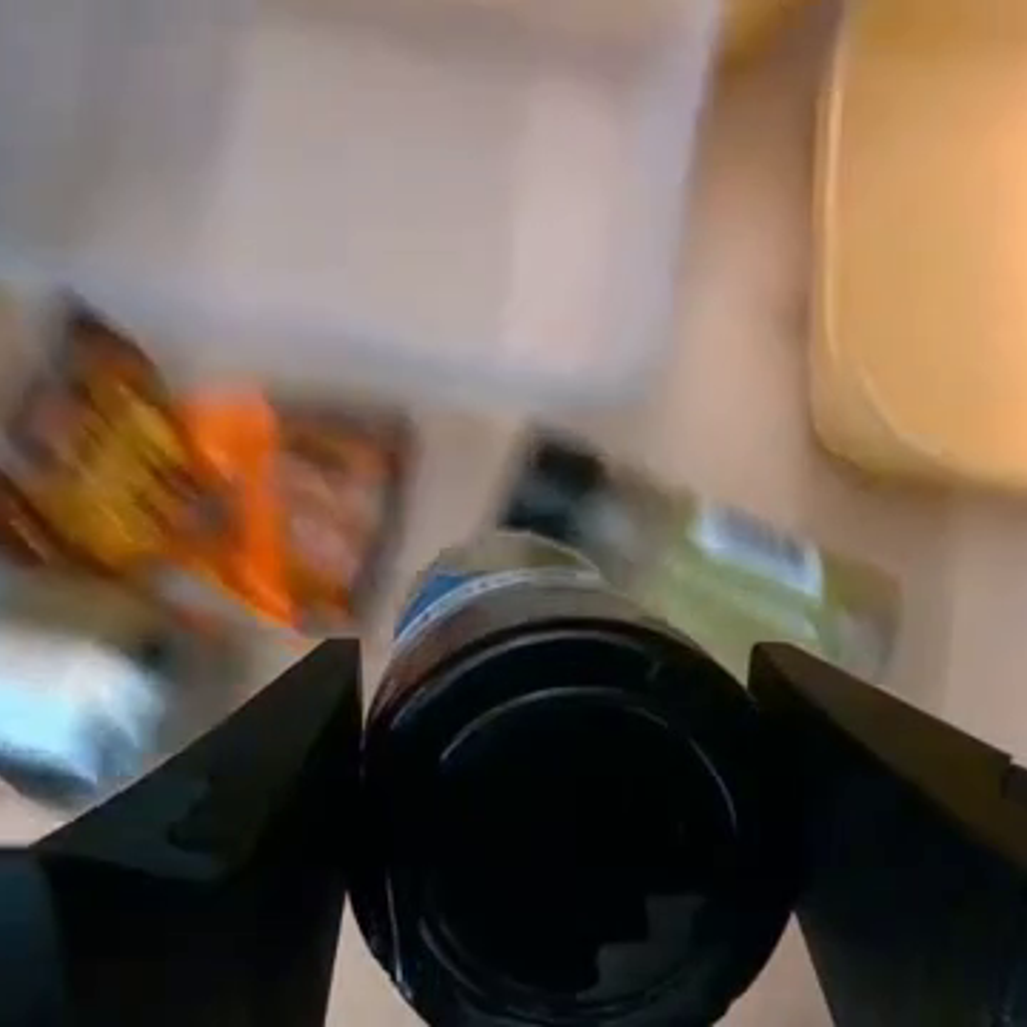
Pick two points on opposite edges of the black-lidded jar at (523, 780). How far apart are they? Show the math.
True size ~ 3.8 cm
Endpoints: (363, 780), (774, 780)
Size in the image = 774 - 363 = 411 px
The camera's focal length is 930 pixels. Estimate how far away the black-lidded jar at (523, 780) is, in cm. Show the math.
Distance = focal length * true size / size in the image = 930 * 3.8 / 411 = 8.6 cm
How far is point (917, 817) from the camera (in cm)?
7.1
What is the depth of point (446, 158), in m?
0.288
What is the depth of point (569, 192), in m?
0.287
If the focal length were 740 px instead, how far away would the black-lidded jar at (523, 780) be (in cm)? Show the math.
Distance = focal length * true size / size in the image = 740 * 3.8 / 411 = 6.8 cm
